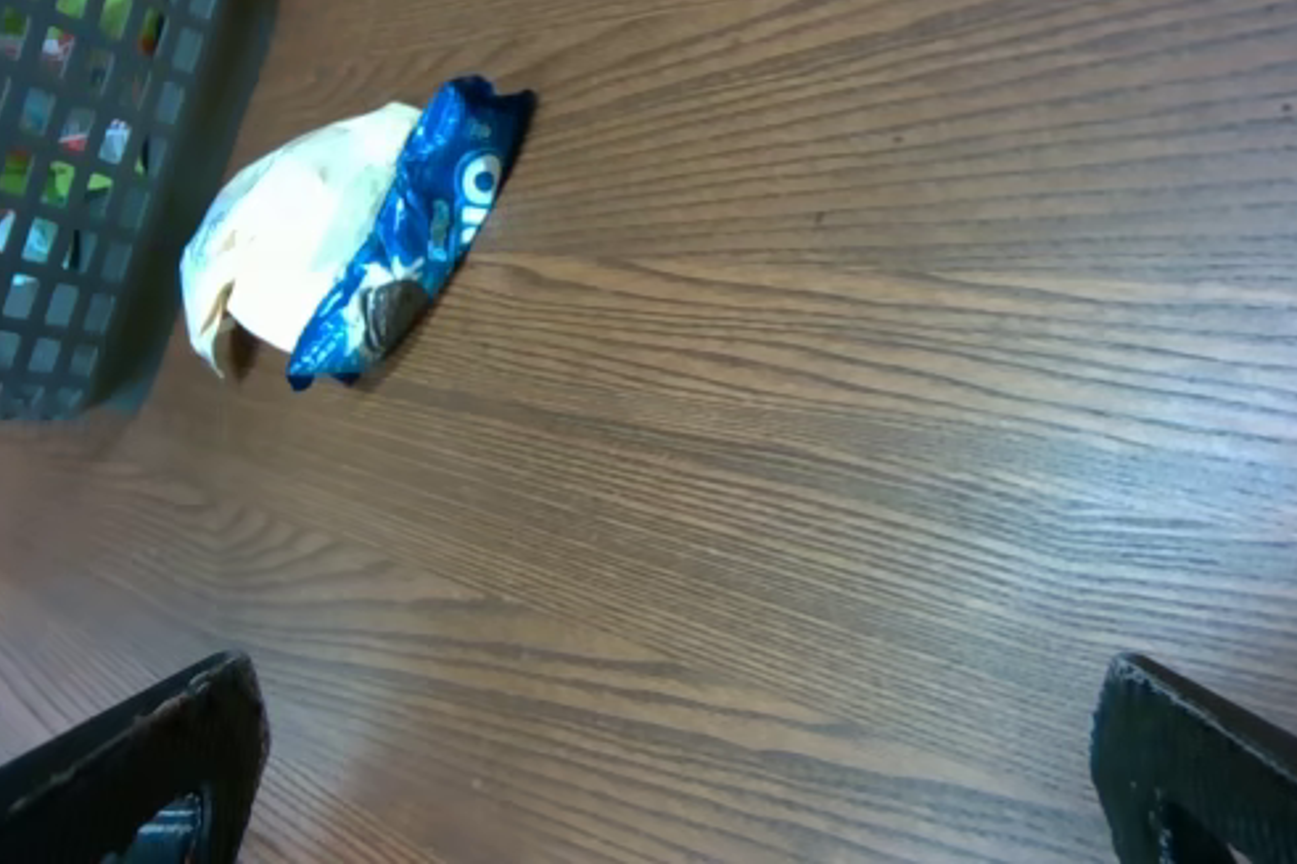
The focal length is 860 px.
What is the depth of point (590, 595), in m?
0.372
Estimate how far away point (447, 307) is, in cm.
45.4
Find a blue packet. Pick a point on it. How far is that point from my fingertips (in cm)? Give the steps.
Where the fingertips would meet: pixel (671, 699), depth: about 9.5 cm
Blue packet: pixel (466, 136), depth: about 41.6 cm
Ahead = object depth - fingertip depth = 41.6 - 9.5 = 32.1 cm
Right of the fingertips: about -10.1 cm
Down from the fingertips: about -15.6 cm
Total distance = sqrt(ahead^2 + right^2 + down^2) = sqrt(32.1^2 + (-10.1)^2 + (-15.6)^2) = 37.1 cm
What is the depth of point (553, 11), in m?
0.451
